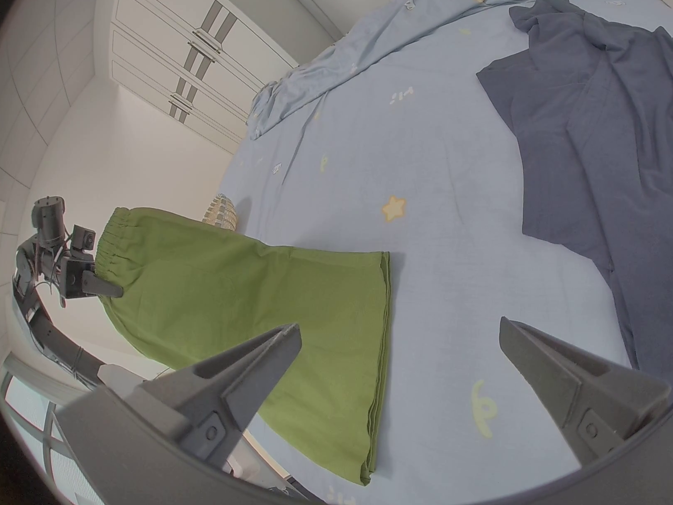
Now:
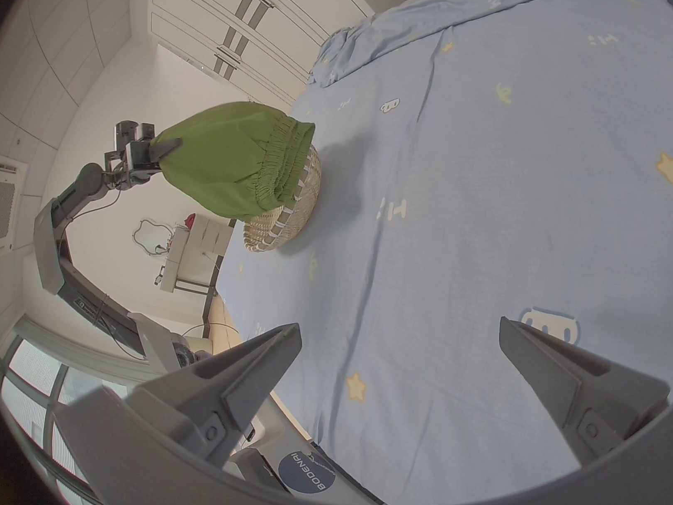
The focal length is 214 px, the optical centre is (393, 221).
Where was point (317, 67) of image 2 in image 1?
[250, 120]
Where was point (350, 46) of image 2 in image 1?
[271, 103]
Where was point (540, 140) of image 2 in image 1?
[325, 199]
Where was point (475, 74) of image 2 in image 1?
[317, 144]
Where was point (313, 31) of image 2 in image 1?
[251, 82]
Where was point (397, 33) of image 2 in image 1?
[296, 97]
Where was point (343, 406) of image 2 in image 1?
hidden
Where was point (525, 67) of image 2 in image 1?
[341, 137]
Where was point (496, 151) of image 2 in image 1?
[305, 208]
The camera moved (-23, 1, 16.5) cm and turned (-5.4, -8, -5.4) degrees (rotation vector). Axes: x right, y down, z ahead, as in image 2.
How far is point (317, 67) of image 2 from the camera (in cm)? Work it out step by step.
Same point in image 1: (250, 120)
Lens distortion: too large to triangulate
Estimated depth ≈ 83.9 cm
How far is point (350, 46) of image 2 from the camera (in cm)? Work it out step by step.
Same point in image 1: (271, 103)
Lens distortion: too large to triangulate
Estimated depth ≈ 68.7 cm
